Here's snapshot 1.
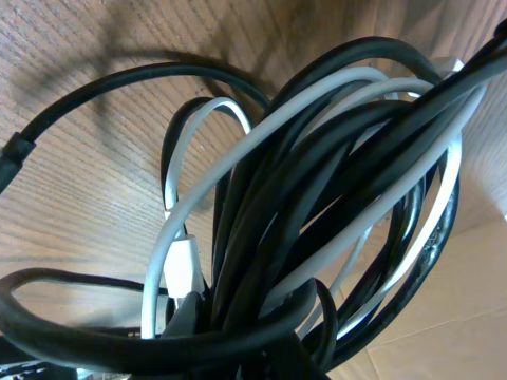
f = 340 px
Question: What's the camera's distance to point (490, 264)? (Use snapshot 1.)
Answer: Approximately 0.783 metres.

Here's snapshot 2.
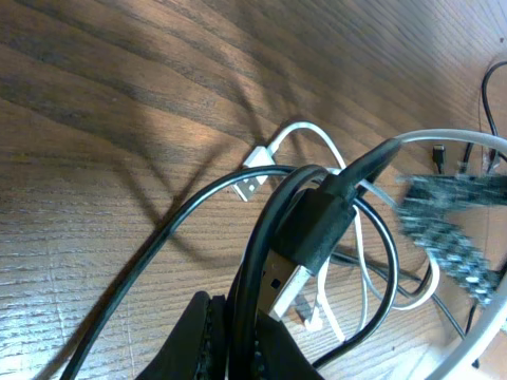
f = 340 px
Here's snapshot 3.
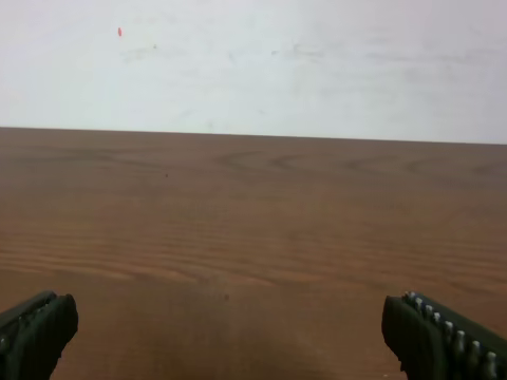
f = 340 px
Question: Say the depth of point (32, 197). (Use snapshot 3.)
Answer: Depth: 0.421 metres.

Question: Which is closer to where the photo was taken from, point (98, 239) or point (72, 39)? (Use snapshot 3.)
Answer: That would be point (98, 239).

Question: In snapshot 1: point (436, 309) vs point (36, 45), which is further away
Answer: Point (436, 309) is further away.

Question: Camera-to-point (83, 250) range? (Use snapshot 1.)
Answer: Close to 0.227 metres.

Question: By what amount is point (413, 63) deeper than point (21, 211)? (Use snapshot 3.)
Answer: My estimate is 0.168 metres.

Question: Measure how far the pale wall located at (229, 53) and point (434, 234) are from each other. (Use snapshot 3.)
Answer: Just about 0.390 metres.

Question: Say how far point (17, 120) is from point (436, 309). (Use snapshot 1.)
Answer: It comes to 0.892 metres.

